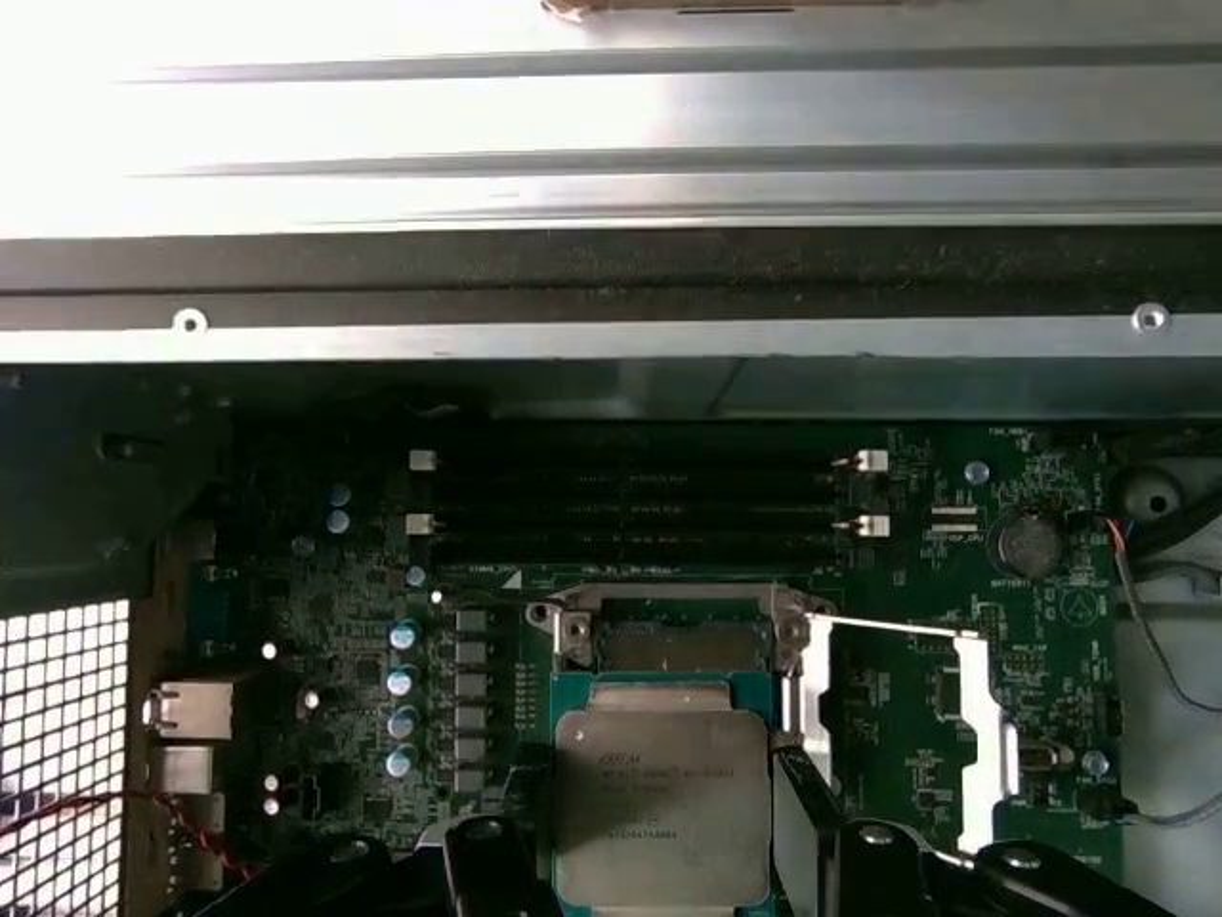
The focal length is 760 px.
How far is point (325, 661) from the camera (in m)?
0.255
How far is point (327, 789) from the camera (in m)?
0.251
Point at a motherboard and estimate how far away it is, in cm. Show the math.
Pixel: (455, 606)
Opposite edges: (186, 661), (1114, 671)
Apparent size = sqrt((1114 - 186)^2 + (671 - 661)^2) = 928 px
Actual size ≈ 30.3 cm
Depth = focal length * actual size / apparent size = 760 * 30.3 / 928 = 24.8 cm
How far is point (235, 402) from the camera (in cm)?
22.0
